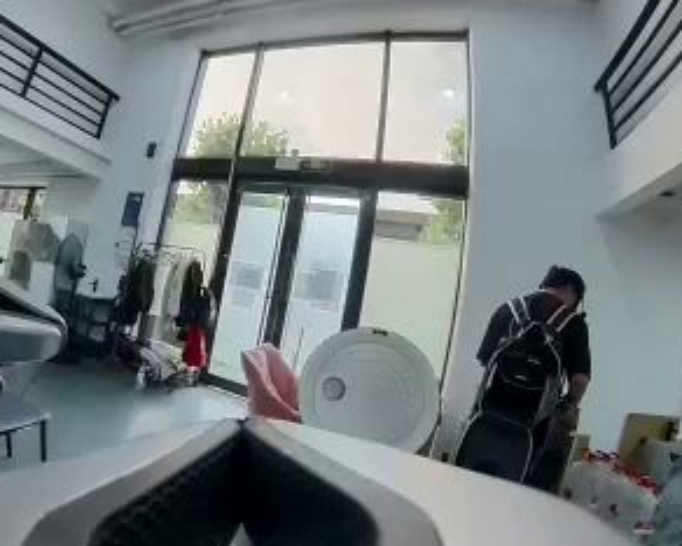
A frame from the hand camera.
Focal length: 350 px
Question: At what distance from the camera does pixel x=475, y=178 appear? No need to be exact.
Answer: 329 centimetres

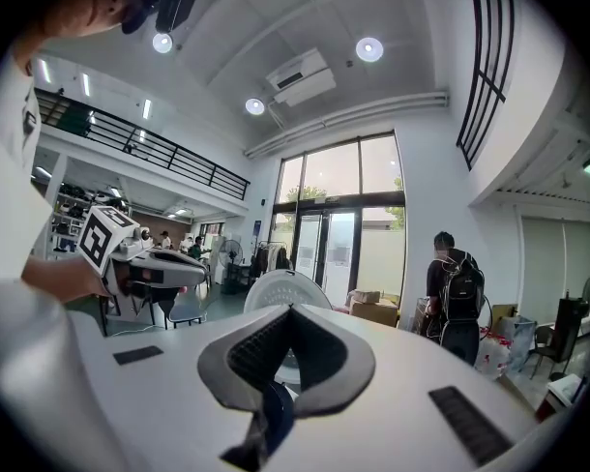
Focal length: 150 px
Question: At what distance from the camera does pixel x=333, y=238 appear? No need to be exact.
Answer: 328 centimetres

